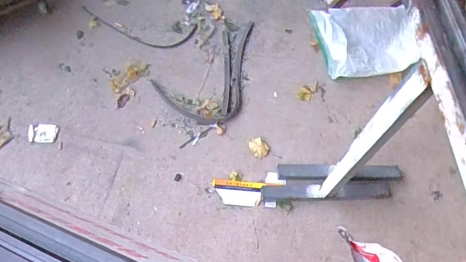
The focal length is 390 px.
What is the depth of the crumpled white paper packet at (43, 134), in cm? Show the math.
Endpoints: (27, 133), (58, 134)
True size ≈ 12.9 cm
Apparent size = √((58 - 27)² + (134 - 133)²) = 31 px
Depth = focal length · true size / apparent size = 390 · 12.9 / 31 = 162.3 cm
